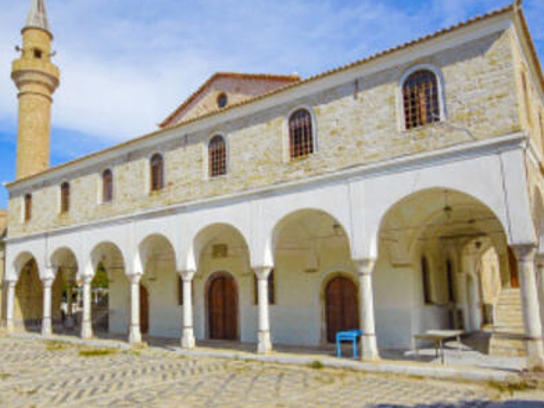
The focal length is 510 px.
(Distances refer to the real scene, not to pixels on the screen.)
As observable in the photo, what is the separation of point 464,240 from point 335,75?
8157 millimetres

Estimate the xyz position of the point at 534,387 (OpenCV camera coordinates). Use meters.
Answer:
(4.40, 3.08, 8.73)

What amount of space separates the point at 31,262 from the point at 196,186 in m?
13.9

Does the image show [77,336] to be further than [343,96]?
Yes

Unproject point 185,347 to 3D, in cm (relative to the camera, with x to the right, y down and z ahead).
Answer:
(-246, 405, 1434)

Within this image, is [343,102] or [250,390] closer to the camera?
[250,390]

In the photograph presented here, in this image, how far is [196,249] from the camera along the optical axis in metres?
15.0

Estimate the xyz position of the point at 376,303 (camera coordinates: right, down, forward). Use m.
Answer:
(2.90, 2.75, 14.26)

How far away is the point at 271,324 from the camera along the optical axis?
1591 centimetres

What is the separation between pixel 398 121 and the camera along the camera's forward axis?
11.3m

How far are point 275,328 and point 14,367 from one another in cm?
735

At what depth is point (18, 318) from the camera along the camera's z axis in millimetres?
23106

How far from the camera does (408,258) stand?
45.2ft

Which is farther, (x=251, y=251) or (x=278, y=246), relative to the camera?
(x=278, y=246)

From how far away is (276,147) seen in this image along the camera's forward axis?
13.4 meters

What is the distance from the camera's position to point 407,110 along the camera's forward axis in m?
11.4

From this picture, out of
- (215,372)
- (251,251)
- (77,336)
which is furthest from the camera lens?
(77,336)

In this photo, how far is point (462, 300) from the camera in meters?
17.6

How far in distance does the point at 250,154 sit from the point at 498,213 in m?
6.61

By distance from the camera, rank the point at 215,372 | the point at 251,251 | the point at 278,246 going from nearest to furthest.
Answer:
1. the point at 215,372
2. the point at 251,251
3. the point at 278,246

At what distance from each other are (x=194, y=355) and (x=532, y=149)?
31.3ft

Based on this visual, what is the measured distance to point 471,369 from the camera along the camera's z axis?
976 cm

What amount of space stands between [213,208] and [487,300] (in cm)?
1459
